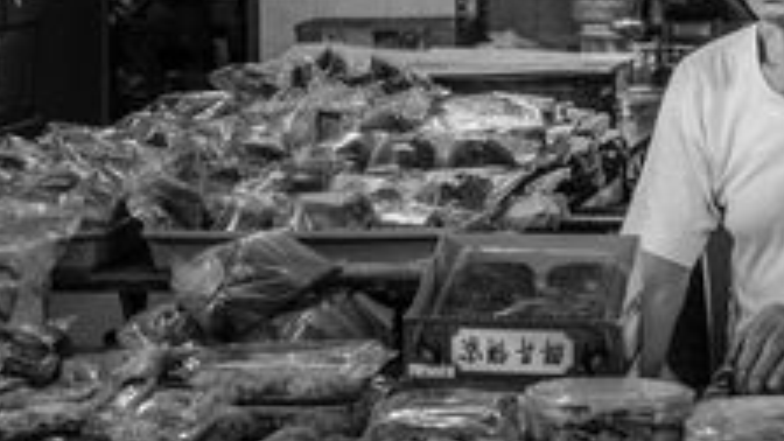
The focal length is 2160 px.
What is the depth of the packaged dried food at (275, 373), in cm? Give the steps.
Edges: (180, 369), (391, 361)
Actual span: about 24.6 cm
Apparent span = sqrt((391 - 180)^2 + (369 - 361)^2) = 211 px
Depth = focal length * actual span / apparent span = 2160 * 24.6 / 211 = 251.8 cm
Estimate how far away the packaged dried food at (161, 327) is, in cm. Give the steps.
Edges: (115, 335), (198, 331)
Actual span: about 11.1 cm
Apparent span = sqrt((198 - 115)^2 + (335 - 331)^2) = 83 px
Depth = focal length * actual span / apparent span = 2160 * 11.1 / 83 = 288.9 cm
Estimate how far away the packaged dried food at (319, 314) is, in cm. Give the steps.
Edges: (258, 334), (393, 332)
Actual span: about 18.2 cm
Apparent span = sqrt((393 - 258)^2 + (334 - 332)^2) = 135 px
Depth = focal length * actual span / apparent span = 2160 * 18.2 / 135 = 291.2 cm
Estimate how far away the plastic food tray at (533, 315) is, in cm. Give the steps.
Edges: (405, 315), (625, 321)
Actual span: about 24.0 cm
Apparent span = sqrt((625 - 405)^2 + (321 - 315)^2) = 220 px
Depth = focal length * actual span / apparent span = 2160 * 24.0 / 220 = 235.6 cm
